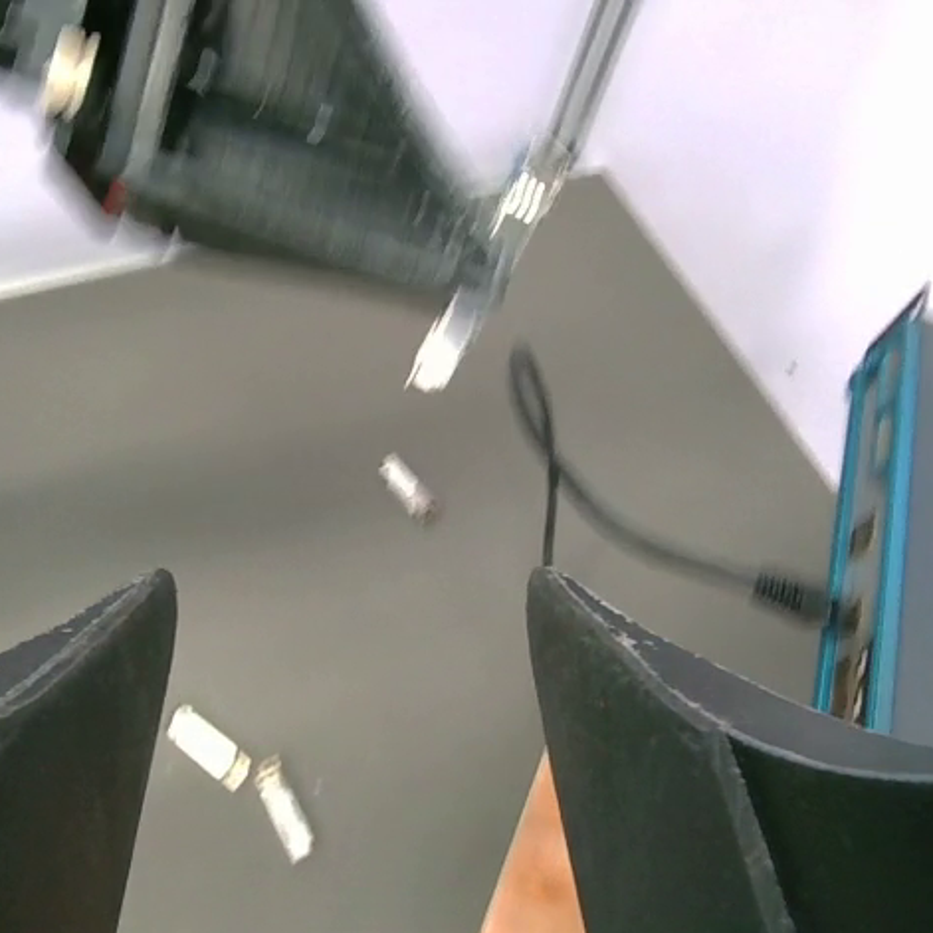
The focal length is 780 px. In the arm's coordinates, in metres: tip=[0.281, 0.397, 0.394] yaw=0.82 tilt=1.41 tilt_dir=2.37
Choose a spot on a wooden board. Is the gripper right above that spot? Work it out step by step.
Wooden board: pixel (535, 916)
Spot straight below the gripper: (272, 825)
Offset right in the image ≈ 0.156 m
Offset up in the image ≈ -0.049 m
Image right, in the arm's axes = (cos(yaw), sin(yaw)) = (cos(0.82), sin(0.82)) = (0.682, 0.731)
Image up, in the arm's axes = (-sin(yaw), cos(yaw)) = (-0.731, 0.682)
Move = offset right · image right + offset up · image up = 0.156 · (0.682, 0.731) + (-0.049) · (-0.731, 0.682) = (0.142, 0.081) m
Goal = tip + move = (0.281, 0.397) + (0.142, 0.081) = (0.423, 0.478) m
Distance to move = √(0.142² + 0.081²) = 0.163 m
Lined up (within 0.02 m)? 0.163 ≥ 0.02, so no
